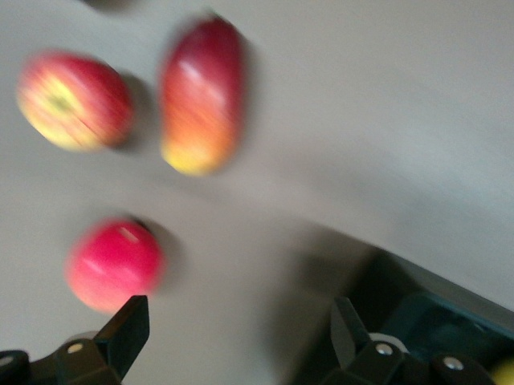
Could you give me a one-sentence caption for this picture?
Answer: A blurry view past a black gripper shows red and yellow fruits on a pale grey surface beside a dark container.
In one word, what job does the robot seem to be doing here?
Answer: Sorting
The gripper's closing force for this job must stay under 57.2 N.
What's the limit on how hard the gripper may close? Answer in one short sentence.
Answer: The closing force must stay under 57.2 N.
Which way must you shift to be aligned with the plain red fruit seen at (115, 265): left or right?
Answer: left
Tell me the along-axis distance from the gripper's tips to the mango seen at (201, 95).
Answer: roughly 7.0cm
In image terms, is the mango seen at (201, 95) left of the end effector? (Y/N)
Answer: Y
How much should the end effector move right or left, up or down, and forward or back to get to the box seen at (418, 322)?
Answer: right: 17.6cm / down: 8.4cm / forward: 15.3cm
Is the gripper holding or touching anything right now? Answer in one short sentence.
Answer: No, its fingers are open and nothing appears to be held between them.
